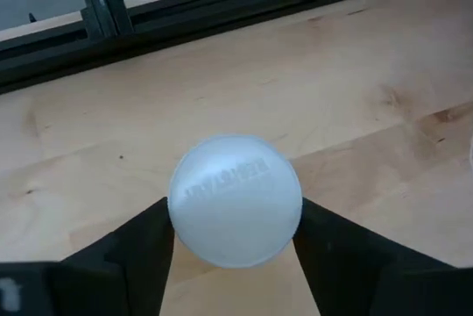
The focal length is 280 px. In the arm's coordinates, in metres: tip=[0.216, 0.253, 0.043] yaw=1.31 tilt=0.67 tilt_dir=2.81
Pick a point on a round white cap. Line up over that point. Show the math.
Round white cap: pixel (234, 197)
Where the gripper would land: (236, 210)
Offset right in the picture ≈ -0.003 m
Offset up in the picture ≈ 0.001 m
Picture right, in the arm's axes = (cos(yaw), sin(yaw)) = (cos(1.31), sin(1.31)) = (0.258, 0.966)
Picture up, in the arm's axes = (-sin(yaw), cos(yaw)) = (-0.966, 0.258)
Move = offset right × picture right + offset up × picture up = -0.003 × (0.258, 0.966) + 0.001 × (-0.966, 0.258) = (-0.002, -0.003) m
Goal = tip + move = (0.216, 0.253) + (-0.002, -0.003) = (0.214, 0.250) m
Distance to move = √((-0.002)² + (-0.003)²) = 0.004 m
Lined up before moving (within 0.02 m)? 0.004 < 0.02, so yes
